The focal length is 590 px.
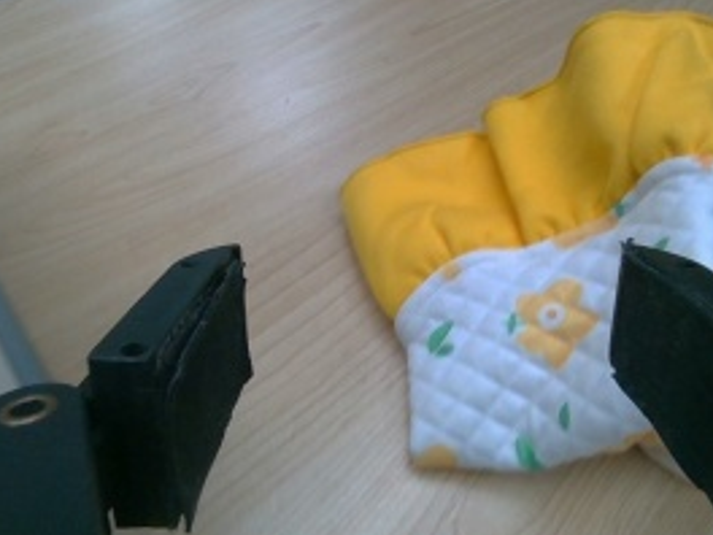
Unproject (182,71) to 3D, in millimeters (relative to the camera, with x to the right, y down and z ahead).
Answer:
(-108, -121, 361)

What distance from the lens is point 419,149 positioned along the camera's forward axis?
265 millimetres

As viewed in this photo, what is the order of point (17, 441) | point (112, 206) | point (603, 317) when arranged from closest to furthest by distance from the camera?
1. point (17, 441)
2. point (603, 317)
3. point (112, 206)

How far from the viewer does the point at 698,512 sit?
19.6 centimetres

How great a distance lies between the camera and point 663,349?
88 mm

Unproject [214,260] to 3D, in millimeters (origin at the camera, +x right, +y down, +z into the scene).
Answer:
(-22, -1, 94)

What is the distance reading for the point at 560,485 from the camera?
0.203 meters

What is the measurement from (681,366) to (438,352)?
0.430 ft

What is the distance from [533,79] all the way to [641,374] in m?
0.295

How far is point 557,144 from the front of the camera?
0.232 meters

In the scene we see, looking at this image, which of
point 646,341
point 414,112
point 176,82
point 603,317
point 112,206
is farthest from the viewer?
point 176,82

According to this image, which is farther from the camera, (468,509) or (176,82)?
(176,82)

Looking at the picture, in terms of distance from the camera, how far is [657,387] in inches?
3.52

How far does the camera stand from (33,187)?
301 mm

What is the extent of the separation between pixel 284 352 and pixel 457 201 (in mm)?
95

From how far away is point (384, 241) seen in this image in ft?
0.795

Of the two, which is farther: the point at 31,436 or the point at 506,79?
the point at 506,79

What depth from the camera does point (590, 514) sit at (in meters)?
0.197

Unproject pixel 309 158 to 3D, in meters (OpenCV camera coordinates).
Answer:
(-0.025, -0.058, 0.310)

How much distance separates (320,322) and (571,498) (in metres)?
0.115

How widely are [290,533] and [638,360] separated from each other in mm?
142

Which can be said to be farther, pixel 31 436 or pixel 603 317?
pixel 603 317

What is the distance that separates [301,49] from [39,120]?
16.1cm
